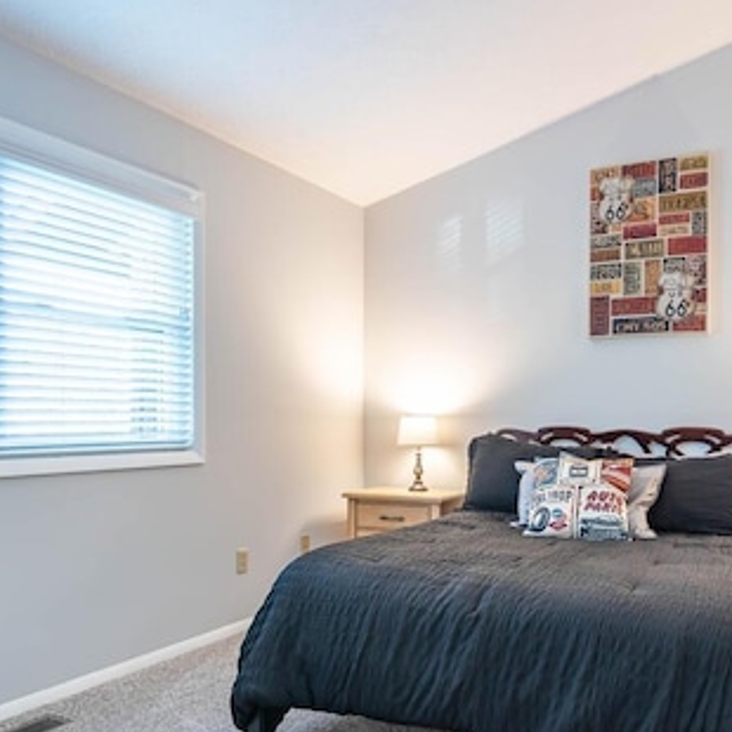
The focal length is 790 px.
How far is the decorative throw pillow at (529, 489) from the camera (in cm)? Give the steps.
Edge pixels: (525, 461), (526, 527)
Real span ≈ 28.2 cm
Span in pixels = √((526 − 525)² + (527 − 461)²) = 66 px
Distance = focal length × real span ÷ span in pixels = 790 × 28.2 ÷ 66 = 337.5 cm
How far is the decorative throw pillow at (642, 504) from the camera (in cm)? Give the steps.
Edge pixels: (649, 462), (638, 539)
Real span ≈ 32.7 cm
Span in pixels = √((649 − 638)² + (539 − 462)²) = 78 px
Distance = focal length × real span ÷ span in pixels = 790 × 32.7 ÷ 78 = 331.2 cm
